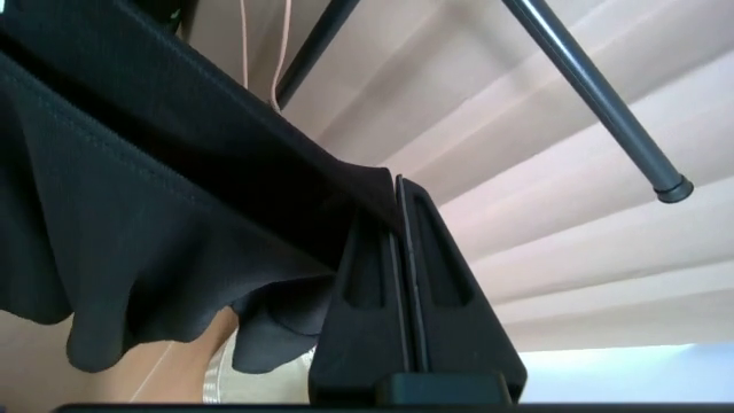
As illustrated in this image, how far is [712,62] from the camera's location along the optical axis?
40.4 centimetres

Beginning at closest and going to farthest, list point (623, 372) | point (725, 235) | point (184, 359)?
point (725, 235) < point (623, 372) < point (184, 359)

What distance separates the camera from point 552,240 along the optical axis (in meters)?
0.754

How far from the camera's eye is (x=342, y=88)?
64.1 cm

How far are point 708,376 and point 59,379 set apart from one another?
1352 mm

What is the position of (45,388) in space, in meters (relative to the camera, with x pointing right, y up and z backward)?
(-0.734, -0.419, -0.836)

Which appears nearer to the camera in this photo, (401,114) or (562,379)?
(401,114)

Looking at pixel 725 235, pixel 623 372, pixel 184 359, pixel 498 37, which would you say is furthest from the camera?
pixel 184 359

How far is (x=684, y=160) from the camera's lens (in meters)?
0.505

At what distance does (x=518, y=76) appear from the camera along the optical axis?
0.501 meters

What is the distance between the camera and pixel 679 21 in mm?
383

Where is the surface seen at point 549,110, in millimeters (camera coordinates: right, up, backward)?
(260, 134, -519)

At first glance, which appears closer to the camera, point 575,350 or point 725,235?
point 725,235

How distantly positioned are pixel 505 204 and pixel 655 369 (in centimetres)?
45.0

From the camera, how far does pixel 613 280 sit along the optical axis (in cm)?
78.7

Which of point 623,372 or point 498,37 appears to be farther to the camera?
point 623,372

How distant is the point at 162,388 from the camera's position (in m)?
0.964

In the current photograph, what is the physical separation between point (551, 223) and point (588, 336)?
356mm

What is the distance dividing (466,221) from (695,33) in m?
0.485

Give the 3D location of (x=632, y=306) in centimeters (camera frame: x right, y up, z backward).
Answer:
(58.7, -22.2, -80.4)

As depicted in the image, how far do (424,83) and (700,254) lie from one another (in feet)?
1.872

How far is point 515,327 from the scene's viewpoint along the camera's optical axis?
1.050 meters

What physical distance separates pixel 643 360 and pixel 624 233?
0.982 feet
